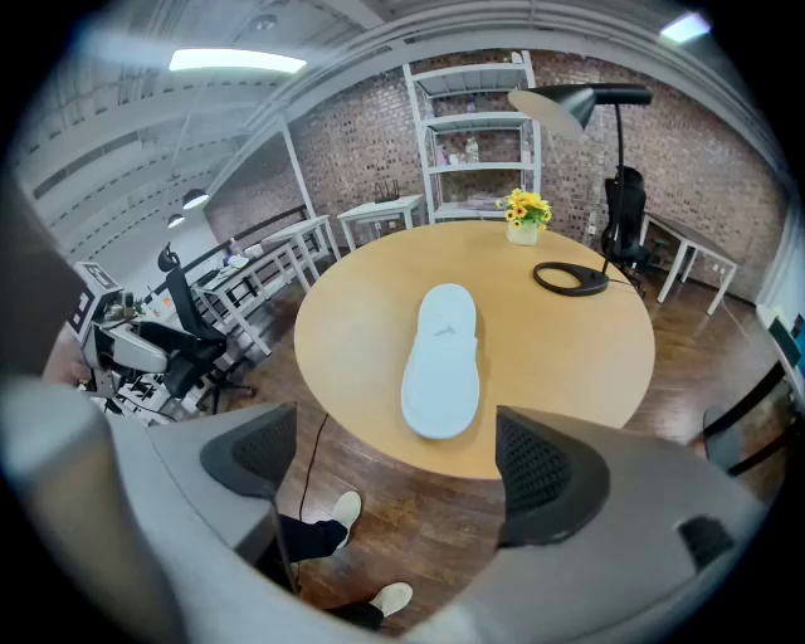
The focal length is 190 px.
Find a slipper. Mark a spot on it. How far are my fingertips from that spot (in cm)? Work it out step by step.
Where the fingertips would meet: at (389, 405), depth: about 10.7 cm
Slipper: at (443, 359), depth: about 27.0 cm
Ahead = object depth - fingertip depth = 27.0 - 10.7 = 16.3 cm
Right of the fingertips: about 6.9 cm
Down from the fingertips: about 1.0 cm
Distance = sqrt(ahead^2 + right^2 + down^2) = sqrt(16.3^2 + 6.9^2 + 1.0^2) = 17.7 cm
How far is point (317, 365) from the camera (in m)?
0.34
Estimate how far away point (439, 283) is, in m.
0.47
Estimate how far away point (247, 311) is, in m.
2.19
